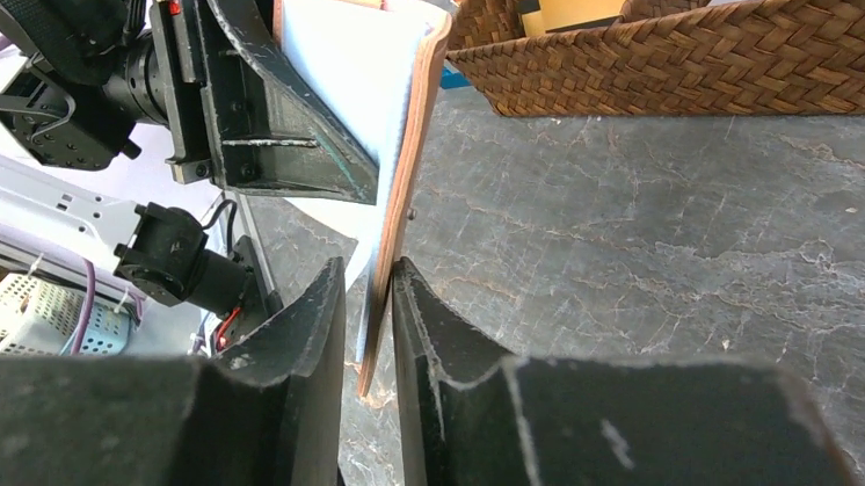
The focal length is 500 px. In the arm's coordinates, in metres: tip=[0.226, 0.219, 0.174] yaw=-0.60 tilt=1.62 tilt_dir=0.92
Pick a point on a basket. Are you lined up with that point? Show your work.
Basket: pixel (764, 56)
Spot straight below the gripper: (613, 415)
Error right in the picture ≈ 0.130 m
Error up in the picture ≈ 0.109 m
Picture right, in the arm's axes = (cos(yaw), sin(yaw)) = (cos(-0.60), sin(-0.60)) = (0.825, -0.565)
Picture up, in the arm's axes = (-sin(yaw), cos(yaw)) = (0.565, 0.825)
Move = error right × picture right + error up × picture up = 0.130 × (0.825, -0.565) + 0.109 × (0.565, 0.825) = (0.169, 0.016) m
Target = tip + move = (0.226, 0.219) + (0.169, 0.016) = (0.395, 0.235) m
Length of the move = √(0.169² + 0.016²) = 0.170 m
Lined up (within 0.02 m)? 0.170 ≥ 0.02, so no
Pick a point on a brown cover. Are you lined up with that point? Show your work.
Brown cover: pixel (415, 140)
Spot straight below the gripper: (613, 415)
Error right in the picture ≈ 0.037 m (as if seen from straight overhead; perspective puts the point's pixel left of the landing spot)
Error up in the picture ≈ 0.007 m
Picture right, in the arm's axes = (cos(yaw), sin(yaw)) = (cos(-0.60), sin(-0.60)) = (0.825, -0.565)
Picture up, in the arm's axes = (-sin(yaw), cos(yaw)) = (0.565, 0.825)
Move = error right × picture right + error up × picture up = 0.037 × (0.825, -0.565) + 0.007 × (0.565, 0.825) = (0.034, -0.015) m
Target = tip + move = (0.226, 0.219) + (0.034, -0.015) = (0.260, 0.204) m
Length of the move = √(0.034² + (-0.015)²) = 0.037 m
Lined up (within 0.02 m)? 0.037 ≥ 0.02, so no
